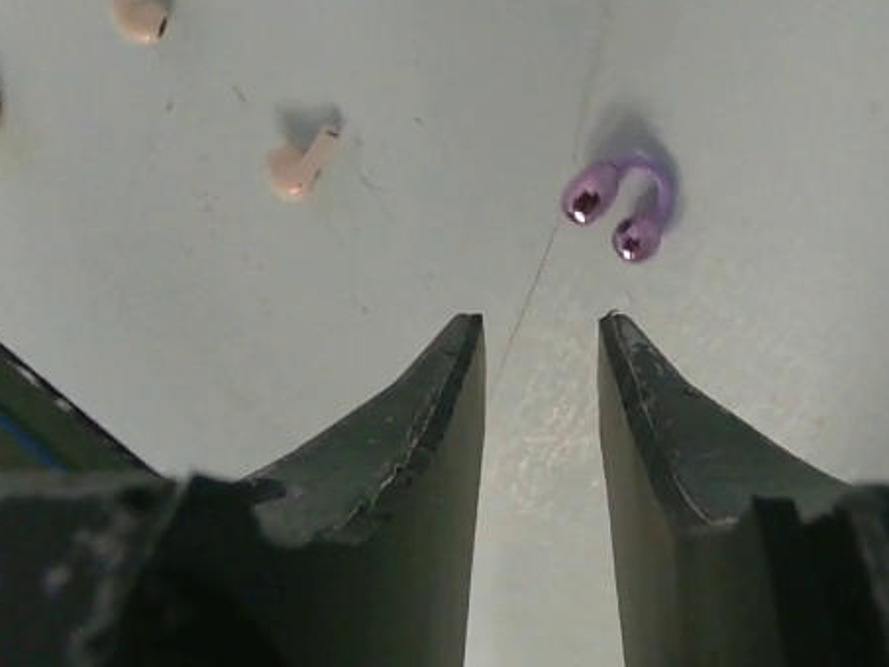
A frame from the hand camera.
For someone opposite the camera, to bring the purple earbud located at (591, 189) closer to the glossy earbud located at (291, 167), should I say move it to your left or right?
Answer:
right
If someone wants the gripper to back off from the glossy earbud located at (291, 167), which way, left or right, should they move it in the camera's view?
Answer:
right
